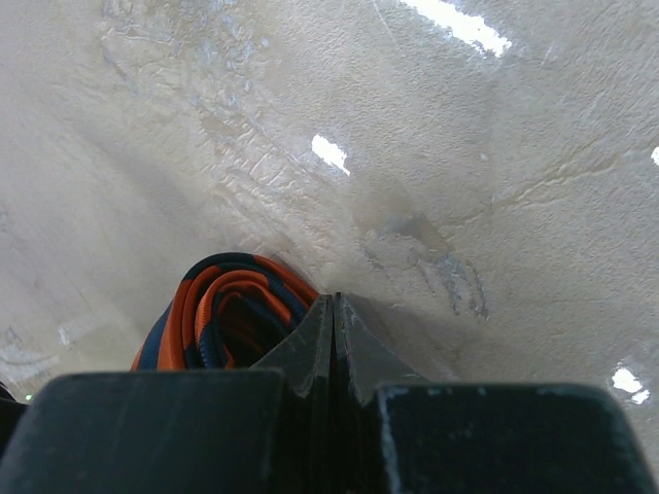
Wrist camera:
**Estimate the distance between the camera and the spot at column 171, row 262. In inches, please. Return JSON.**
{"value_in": 7.6}

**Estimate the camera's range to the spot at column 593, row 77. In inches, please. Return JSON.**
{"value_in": 3.8}

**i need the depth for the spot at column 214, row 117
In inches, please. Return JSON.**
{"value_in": 6.2}

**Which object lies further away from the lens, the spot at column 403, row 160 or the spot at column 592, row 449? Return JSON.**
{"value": "spot at column 403, row 160"}

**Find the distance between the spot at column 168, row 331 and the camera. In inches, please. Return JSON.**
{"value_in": 4.7}

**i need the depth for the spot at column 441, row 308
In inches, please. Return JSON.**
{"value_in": 5.3}

